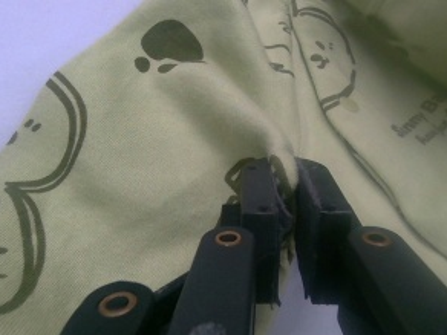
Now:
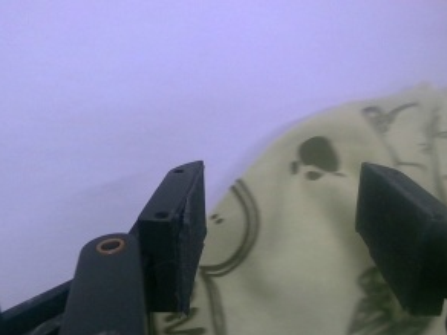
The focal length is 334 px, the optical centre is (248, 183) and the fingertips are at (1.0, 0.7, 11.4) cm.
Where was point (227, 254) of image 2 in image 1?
[50, 165]
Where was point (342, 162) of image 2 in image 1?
[201, 47]
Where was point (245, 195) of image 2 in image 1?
[67, 90]
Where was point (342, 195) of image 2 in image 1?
[199, 84]
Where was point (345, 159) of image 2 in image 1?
[203, 45]
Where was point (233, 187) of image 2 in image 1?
[51, 83]
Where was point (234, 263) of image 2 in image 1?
[61, 175]
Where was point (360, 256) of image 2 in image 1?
[227, 151]
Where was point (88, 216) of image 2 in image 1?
out of view
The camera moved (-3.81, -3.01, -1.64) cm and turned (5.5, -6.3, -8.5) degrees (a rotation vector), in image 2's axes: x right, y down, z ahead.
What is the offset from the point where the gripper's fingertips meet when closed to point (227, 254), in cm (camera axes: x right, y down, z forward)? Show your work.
In image 1: (50, 165)
Lens distortion: small
Corrected for the turn = (50, 165) rotated by (-5.5, 6.3, 8.5) degrees = (100, 172)
Disparity in x = 100 - 227 = -127 px
Pixels from centre = 100 - 248 = -148 px
Depth = (focal length × move right - pixels from centre × move ahead) / disparity = (334 × (-3.81) - (-148) × (-1.64)) / (-127) = (-1272.54 - 242.72) / (-127) = -1515.26 / (-127) = 11.9 cm
Right of the camera = (x - centre x) × depth / focal length = (227 - 248) × 11.9 / 334 = -0.7 cm
Down from the camera = (y - centre y) × depth / focal length = (254 - 183) × 11.9 / 334 = 2.5 cm
From the fingertips = (right, down, depth) - fingertips = (-0.7, 2.5, 11.9) - (1.0, 0.7, 11.4) = (-1.7, 1.8, 0.5) cm
Between the fingers? no
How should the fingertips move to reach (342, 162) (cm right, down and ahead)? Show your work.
In image 1: (201, 47)
Lens distortion: small
Corrected for the turn = (201, 47) rotated by (-5.5, 6.3, 8.5) degrees = (256, 81)
Disparity in x = 256 - 342 = -86 px
Pixels from centre = 256 - 248 = 8 px
Depth = (focal length × move right - pixels from centre × move ahead) / disparity = (334 × (-3.81) - 8 × (-1.64)) / (-86) = (-1272.54 - (-13.12)) / (-86) = -1259.42 / (-86) = 14.6 cm
Right of the camera = (x - centre x) × depth / focal length = (342 - 248) × 14.6 / 334 = 4.1 cm
Down from the camera = (y - centre y) × depth / focal length = (162 - 183) × 14.6 / 334 = -0.9 cm
From the fingertips = (right, down, depth) - fingertips = (4.1, -0.9, 14.6) - (1.0, 0.7, 11.4) = (3.1, -1.6, 3.2) cm
Between the fingers? no
